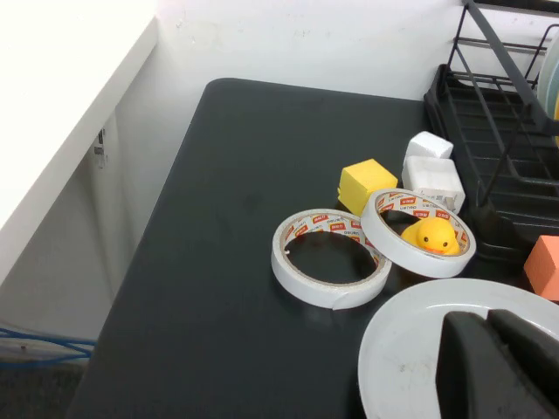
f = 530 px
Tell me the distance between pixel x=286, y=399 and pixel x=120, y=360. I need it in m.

0.112

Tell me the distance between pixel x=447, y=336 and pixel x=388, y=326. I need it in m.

0.277

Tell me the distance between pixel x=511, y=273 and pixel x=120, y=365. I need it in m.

0.321

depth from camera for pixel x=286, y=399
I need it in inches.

13.2

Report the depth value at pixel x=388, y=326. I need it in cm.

37.5

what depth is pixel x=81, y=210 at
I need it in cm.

90.4

